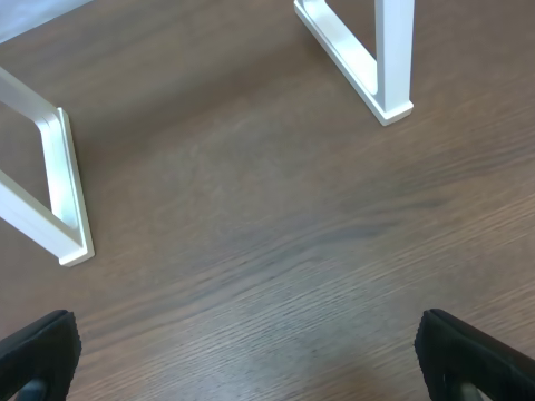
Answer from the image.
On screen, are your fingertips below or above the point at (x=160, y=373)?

above

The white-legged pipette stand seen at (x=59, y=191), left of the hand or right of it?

left

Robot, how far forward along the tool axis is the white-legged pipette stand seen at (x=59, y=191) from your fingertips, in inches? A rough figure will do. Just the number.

8

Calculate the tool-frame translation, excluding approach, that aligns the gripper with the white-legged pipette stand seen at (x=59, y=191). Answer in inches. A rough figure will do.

7 to the left; 3 down

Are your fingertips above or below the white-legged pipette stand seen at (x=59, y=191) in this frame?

below

